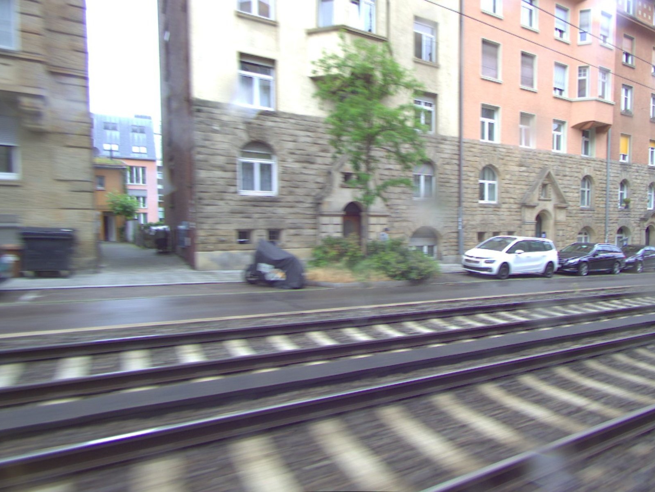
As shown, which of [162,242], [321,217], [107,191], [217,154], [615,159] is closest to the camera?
[217,154]

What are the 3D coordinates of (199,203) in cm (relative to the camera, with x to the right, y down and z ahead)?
(-460, -149, 1496)

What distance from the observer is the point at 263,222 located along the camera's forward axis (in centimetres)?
1604

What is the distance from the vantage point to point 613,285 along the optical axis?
12417mm

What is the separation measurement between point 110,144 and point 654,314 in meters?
61.0

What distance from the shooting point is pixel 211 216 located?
15.2m

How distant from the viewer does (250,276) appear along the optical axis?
40.6ft

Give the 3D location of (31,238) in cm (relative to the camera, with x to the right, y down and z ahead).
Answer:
(-830, -19, 1192)

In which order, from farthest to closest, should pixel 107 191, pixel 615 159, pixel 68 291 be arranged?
pixel 107 191 → pixel 615 159 → pixel 68 291

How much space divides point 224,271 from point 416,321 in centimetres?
921

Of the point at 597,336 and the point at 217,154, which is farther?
the point at 217,154

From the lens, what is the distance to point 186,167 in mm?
16300

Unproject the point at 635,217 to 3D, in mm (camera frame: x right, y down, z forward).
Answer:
(23145, -2054, 28913)

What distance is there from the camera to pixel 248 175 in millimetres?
16395

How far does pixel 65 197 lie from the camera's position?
43.0ft

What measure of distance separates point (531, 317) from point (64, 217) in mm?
13656

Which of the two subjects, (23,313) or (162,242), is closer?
(23,313)

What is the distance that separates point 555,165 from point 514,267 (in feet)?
39.9

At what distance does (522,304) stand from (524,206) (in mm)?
15456

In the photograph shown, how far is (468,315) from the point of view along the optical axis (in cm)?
839

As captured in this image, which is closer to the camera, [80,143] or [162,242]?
[80,143]

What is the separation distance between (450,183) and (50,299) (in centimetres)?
1708

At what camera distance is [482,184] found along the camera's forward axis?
2185 cm
